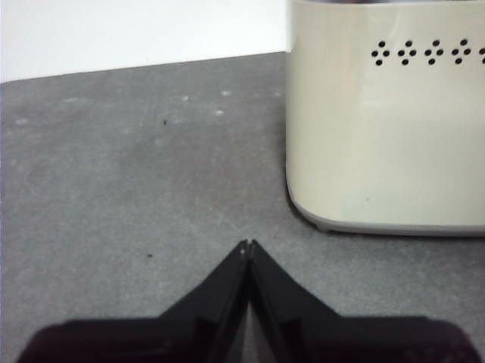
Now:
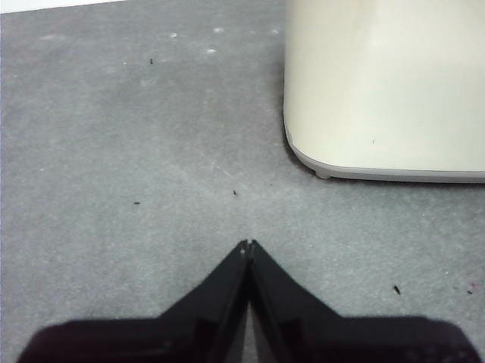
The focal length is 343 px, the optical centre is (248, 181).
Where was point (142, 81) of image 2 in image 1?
[156, 140]
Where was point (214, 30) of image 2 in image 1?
[222, 93]
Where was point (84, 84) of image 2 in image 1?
[103, 143]
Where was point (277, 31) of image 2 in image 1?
[280, 94]
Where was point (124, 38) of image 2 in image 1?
[140, 101]
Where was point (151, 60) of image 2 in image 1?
[164, 121]
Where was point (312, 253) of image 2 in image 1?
hidden
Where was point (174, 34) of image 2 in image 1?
[186, 97]
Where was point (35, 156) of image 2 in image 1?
[56, 211]
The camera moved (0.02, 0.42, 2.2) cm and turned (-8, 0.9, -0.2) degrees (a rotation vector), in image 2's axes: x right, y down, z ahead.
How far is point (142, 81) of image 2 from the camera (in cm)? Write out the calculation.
In image 1: (156, 140)
Lens distortion: small
With the camera's turn undone = (156, 140) rotated by (8, -0.9, 0.2) degrees = (148, 90)
Disparity in y = 90 − 81 = 9 px, too small to triangulate
Estimated depth ≈ 39.2 cm
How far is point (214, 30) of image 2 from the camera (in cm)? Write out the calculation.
In image 1: (222, 93)
Lens distortion: small
With the camera's turn undone = (222, 93) rotated by (8, -0.9, 0.2) degrees = (216, 39)
Disparity in y = 39 − 30 = 9 px, too small to triangulate
Estimated depth ≈ 49.0 cm
